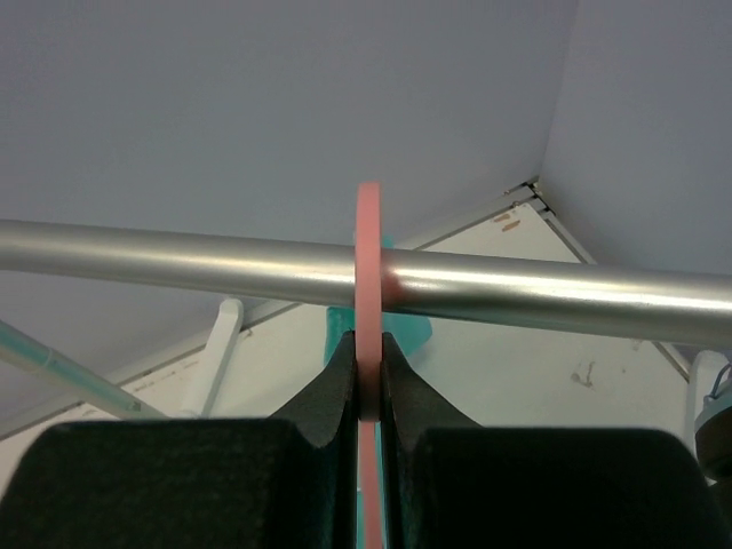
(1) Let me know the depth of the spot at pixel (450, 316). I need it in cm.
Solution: 13.1
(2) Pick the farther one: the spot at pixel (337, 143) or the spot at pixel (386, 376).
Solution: spot at pixel (337, 143)
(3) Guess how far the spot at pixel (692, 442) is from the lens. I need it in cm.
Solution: 46.0
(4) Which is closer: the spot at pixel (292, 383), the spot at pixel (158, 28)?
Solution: spot at pixel (158, 28)
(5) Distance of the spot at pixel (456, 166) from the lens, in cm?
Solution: 62.0
